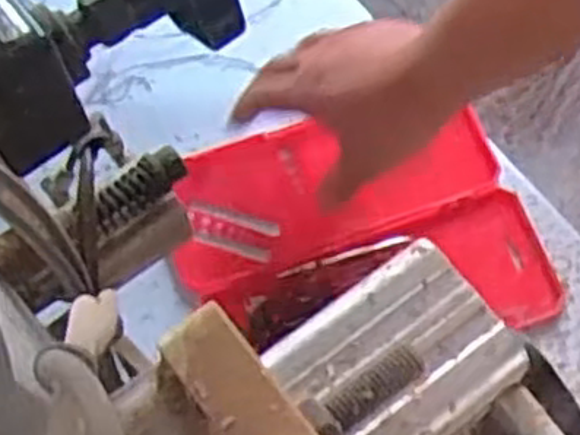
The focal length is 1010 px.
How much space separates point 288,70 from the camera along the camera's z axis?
24.59 inches

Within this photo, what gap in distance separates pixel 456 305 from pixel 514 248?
492 millimetres

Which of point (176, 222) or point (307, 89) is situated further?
point (307, 89)

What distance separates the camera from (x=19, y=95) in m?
0.310

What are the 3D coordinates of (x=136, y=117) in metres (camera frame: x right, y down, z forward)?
(-0.108, -0.070, 0.716)

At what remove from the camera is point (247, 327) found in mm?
668

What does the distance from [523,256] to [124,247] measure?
346 mm

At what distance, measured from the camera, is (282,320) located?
0.668 meters

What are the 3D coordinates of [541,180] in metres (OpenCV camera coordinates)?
(0.323, -0.048, 1.297)

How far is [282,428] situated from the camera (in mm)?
169

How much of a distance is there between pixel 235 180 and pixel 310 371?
1.670 ft

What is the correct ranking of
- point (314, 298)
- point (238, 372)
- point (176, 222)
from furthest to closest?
point (314, 298) > point (176, 222) > point (238, 372)

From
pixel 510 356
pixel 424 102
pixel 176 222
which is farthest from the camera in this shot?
pixel 424 102

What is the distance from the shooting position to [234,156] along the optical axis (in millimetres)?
714

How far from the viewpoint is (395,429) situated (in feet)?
0.674

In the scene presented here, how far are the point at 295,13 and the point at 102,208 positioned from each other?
0.391 m

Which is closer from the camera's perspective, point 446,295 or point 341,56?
point 446,295

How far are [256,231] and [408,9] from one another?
796 mm

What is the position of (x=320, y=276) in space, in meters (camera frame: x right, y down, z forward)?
(0.021, 0.040, 0.678)

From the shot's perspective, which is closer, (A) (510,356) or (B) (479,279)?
(A) (510,356)

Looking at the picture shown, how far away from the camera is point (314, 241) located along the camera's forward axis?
2.289 ft

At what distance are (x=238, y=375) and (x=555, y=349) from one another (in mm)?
528

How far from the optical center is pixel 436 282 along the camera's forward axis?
0.711 feet
